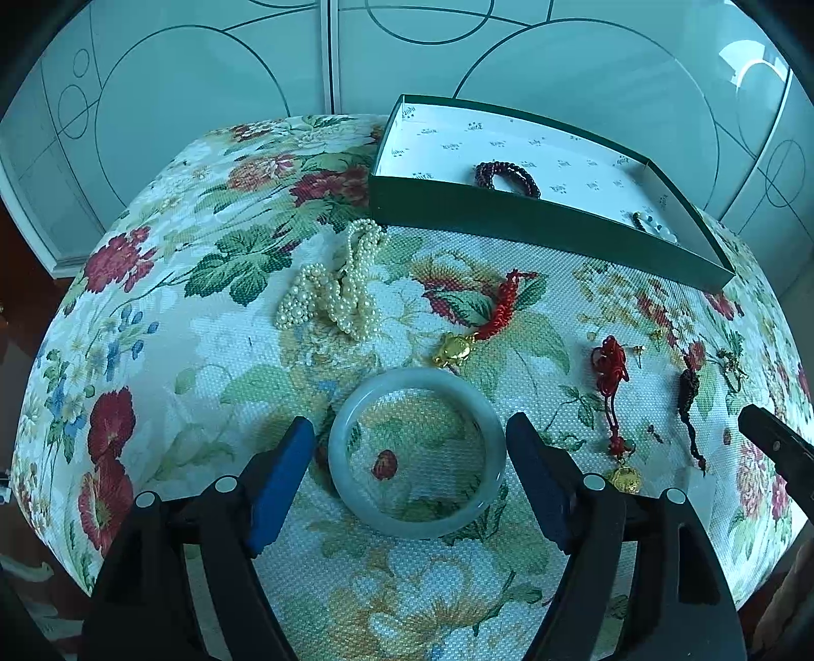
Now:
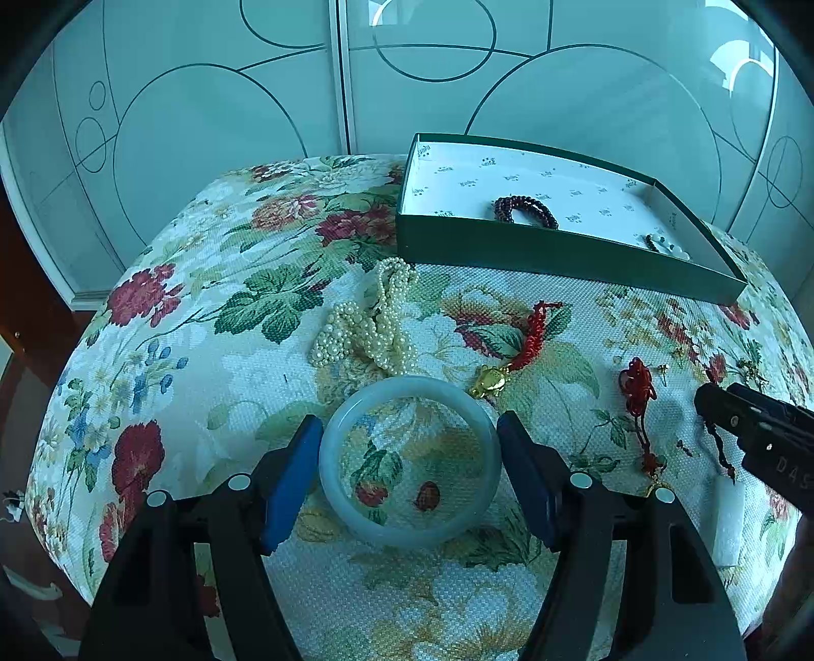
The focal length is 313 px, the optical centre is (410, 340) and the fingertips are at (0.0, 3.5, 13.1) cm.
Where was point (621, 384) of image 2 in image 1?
[592, 361]
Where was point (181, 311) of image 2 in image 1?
[154, 275]
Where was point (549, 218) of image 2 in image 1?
[531, 187]
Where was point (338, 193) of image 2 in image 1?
[316, 153]
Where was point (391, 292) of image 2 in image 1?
[359, 254]
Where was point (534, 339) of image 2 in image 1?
[504, 308]
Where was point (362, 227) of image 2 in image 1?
[337, 187]
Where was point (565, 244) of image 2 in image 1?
[546, 215]
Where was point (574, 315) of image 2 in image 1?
[549, 287]
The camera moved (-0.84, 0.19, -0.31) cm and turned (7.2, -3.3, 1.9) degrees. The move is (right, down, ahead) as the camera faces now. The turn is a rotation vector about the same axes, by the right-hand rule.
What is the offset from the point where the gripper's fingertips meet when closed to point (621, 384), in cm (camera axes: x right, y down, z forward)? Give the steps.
In image 1: (592, 361)
Lens distortion: too large to triangulate
Estimated depth ≈ 14.1 cm
Right of the camera ≈ 11.4 cm
Down from the camera ≈ 2.4 cm
Offset = (right, down, depth) − fingertips = (11.4, 2.4, 14.1) − (0.0, 3.5, 13.1) = (11.4, -1.1, 1.0) cm
Would the fingertips close on that exact spot? no
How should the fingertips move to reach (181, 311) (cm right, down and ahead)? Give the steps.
In image 1: (154, 275)
Lens distortion: too large to triangulate
Estimated depth ≈ 17.9 cm
Right of the camera ≈ -16.4 cm
Down from the camera ≈ -2.0 cm
Offset = (right, down, depth) − fingertips = (-16.4, -2.0, 17.9) − (0.0, 3.5, 13.1) = (-16.4, -5.5, 4.8) cm
Would the fingertips close on that exact spot? no
